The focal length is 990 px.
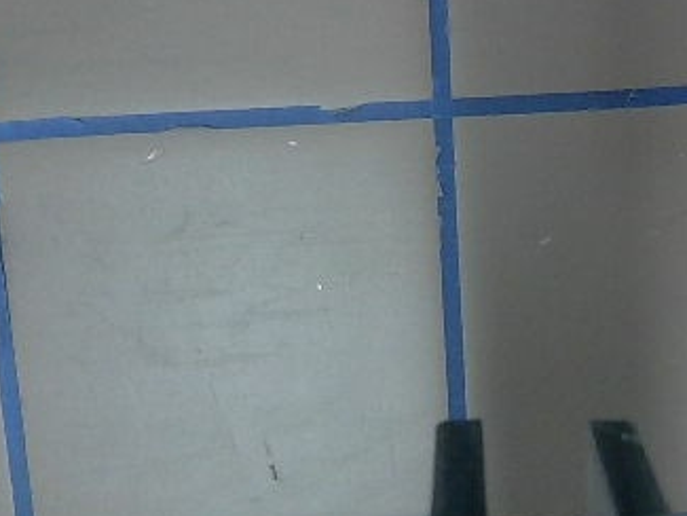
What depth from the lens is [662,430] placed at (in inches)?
21.24

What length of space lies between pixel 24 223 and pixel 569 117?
11.62 inches

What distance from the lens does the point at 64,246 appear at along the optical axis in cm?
55.0

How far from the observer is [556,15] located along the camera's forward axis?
1.662ft

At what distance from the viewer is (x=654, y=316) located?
529mm

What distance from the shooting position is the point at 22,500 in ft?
1.893

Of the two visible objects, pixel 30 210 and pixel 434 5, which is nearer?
pixel 434 5

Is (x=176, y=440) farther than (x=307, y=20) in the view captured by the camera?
Yes

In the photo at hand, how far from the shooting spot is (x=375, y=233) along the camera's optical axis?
1.755 ft

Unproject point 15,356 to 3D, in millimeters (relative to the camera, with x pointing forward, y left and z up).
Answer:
(563, 176, -53)

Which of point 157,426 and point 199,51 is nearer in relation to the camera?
point 199,51

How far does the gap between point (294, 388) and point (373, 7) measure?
210 millimetres

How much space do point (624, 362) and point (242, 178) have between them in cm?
23.1

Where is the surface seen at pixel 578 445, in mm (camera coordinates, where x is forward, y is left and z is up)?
(545, -131, -105)

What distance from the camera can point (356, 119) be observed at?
0.525 meters

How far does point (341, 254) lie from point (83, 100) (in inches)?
6.15

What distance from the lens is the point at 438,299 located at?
0.538 meters

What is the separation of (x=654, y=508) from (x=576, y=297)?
41.7cm

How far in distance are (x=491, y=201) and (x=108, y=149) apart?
0.204 metres

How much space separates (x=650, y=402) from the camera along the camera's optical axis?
53.7cm

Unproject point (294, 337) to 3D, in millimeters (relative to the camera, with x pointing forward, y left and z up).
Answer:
(548, 26, -43)
